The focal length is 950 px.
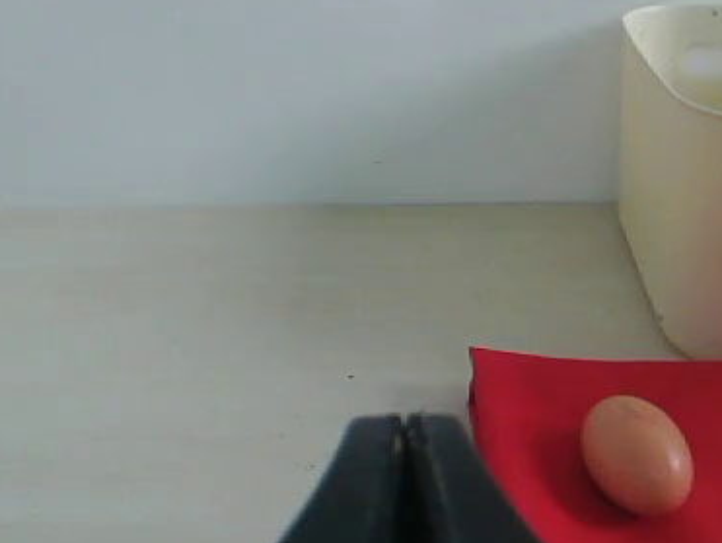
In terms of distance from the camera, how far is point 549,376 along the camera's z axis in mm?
484

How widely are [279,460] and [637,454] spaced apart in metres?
0.162

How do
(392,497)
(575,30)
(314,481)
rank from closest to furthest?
(392,497), (314,481), (575,30)

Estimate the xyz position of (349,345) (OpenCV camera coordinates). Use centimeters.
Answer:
(-0.6, 4.1, 53.3)

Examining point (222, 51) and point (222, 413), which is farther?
point (222, 51)

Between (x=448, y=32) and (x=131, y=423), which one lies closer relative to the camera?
(x=131, y=423)

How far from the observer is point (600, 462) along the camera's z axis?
0.401 meters

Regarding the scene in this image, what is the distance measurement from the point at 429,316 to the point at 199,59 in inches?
9.84

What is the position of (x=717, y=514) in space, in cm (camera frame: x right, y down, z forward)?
(14.9, 10.1, 40.2)

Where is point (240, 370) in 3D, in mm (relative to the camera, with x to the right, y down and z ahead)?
(-64, 53, 515)

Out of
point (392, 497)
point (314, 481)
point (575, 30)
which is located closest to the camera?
point (392, 497)

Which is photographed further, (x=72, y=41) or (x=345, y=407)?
(x=72, y=41)

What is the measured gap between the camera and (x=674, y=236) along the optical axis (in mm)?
512

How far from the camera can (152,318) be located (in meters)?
0.567

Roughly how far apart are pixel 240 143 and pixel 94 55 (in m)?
0.114

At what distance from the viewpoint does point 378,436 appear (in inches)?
4.29

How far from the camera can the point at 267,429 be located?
470 millimetres

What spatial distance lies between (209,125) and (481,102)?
0.193m

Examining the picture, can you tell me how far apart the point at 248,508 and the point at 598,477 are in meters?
0.151

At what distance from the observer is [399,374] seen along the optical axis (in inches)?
19.90

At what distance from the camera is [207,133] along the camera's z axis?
68.0 centimetres

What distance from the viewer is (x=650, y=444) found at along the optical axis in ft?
1.283

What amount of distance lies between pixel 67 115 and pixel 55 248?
97 mm
